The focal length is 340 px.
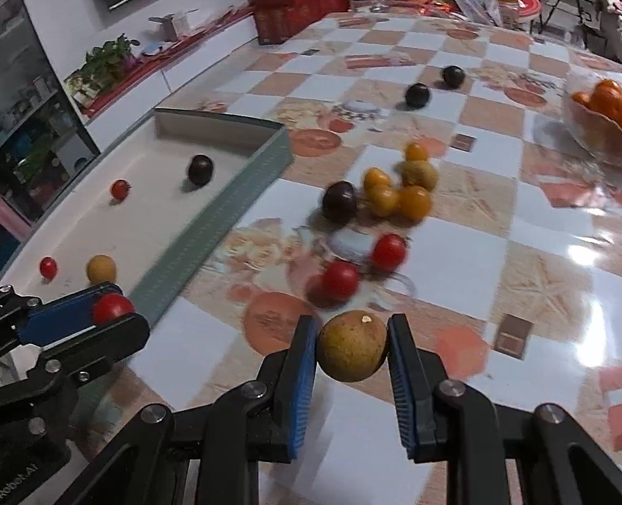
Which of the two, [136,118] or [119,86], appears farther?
[136,118]

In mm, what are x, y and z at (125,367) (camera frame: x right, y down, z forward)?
(-127, 78, 194)

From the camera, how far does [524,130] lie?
25.7 cm

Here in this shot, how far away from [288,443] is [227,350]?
134mm

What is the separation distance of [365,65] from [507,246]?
31.2 centimetres

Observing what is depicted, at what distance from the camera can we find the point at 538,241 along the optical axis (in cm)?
18.8

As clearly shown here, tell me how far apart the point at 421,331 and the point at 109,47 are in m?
2.121

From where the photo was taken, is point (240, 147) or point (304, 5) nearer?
point (240, 147)

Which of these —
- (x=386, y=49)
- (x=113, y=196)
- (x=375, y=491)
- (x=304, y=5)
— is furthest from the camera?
(x=304, y=5)

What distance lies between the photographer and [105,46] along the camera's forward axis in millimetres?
1386

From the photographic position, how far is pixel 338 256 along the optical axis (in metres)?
0.217

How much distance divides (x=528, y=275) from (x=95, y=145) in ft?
6.263

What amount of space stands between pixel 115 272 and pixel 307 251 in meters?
0.152

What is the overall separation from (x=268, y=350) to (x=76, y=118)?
5.863 ft

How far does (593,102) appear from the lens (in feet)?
0.651

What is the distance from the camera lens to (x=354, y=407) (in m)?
0.159

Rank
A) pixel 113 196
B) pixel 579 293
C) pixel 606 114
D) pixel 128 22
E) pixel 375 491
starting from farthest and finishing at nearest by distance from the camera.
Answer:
pixel 128 22 > pixel 113 196 > pixel 606 114 > pixel 579 293 > pixel 375 491

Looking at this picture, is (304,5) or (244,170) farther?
(304,5)

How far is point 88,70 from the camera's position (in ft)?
4.478

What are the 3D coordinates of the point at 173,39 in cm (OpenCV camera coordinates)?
(-91.5, -132.5, 168.5)

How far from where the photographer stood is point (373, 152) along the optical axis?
0.273 meters

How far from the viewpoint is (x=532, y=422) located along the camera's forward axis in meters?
0.061

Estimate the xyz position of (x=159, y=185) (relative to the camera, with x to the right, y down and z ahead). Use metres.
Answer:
(-0.150, -0.064, 0.301)
